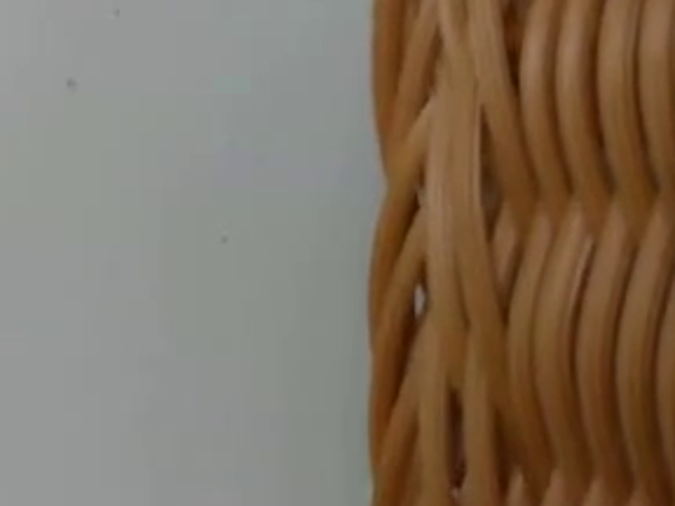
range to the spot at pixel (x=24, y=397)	22 centimeters.
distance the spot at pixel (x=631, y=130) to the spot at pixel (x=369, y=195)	13 centimeters.
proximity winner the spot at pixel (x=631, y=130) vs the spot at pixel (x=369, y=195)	The spot at pixel (x=631, y=130).
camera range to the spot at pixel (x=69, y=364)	22 centimeters.
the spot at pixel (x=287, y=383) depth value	25 centimeters.
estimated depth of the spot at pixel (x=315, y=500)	25 centimeters.
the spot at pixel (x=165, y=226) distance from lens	23 centimeters.
